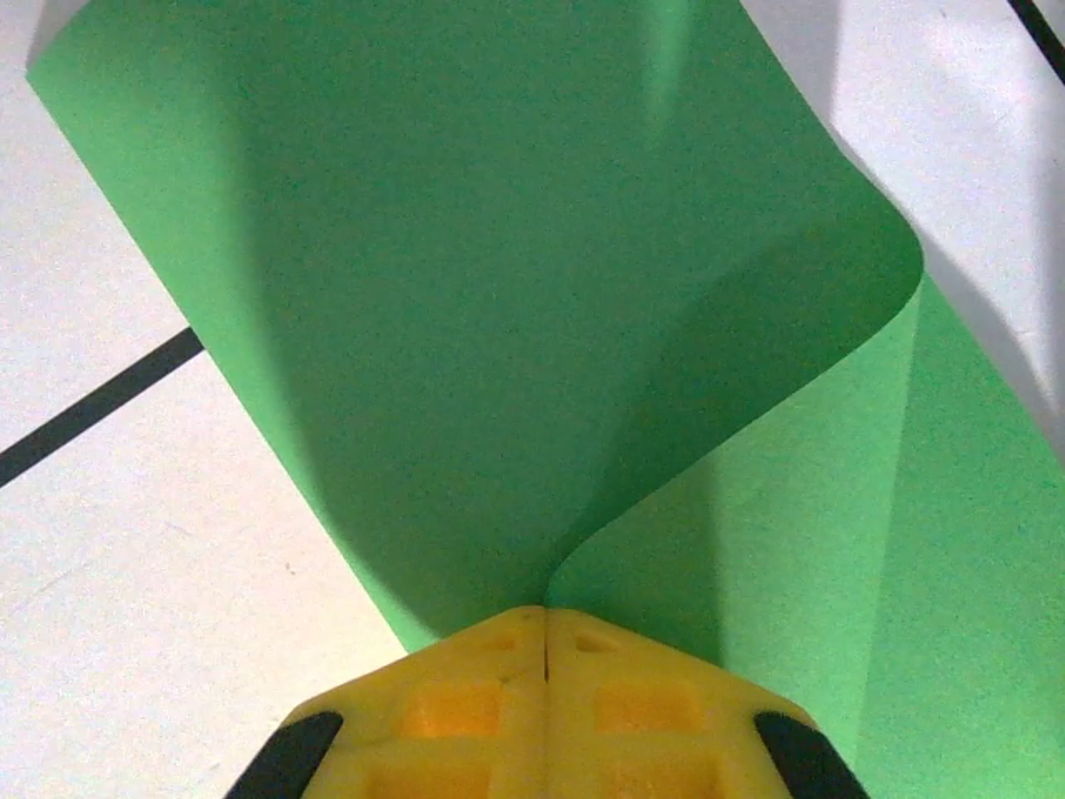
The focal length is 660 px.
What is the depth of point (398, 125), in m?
0.096
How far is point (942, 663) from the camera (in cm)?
10.2
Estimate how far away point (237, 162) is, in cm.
9.3
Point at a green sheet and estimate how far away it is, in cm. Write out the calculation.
Pixel: (508, 258)
Edge pixels: (344, 552), (882, 197)
Apparent span = √((882 − 344)² + (552 − 197)²) = 645 px
True span ≈ 9.9 cm
Distance = focal length × true span / apparent span = 660 × 9.9 / 645 = 10.1 cm
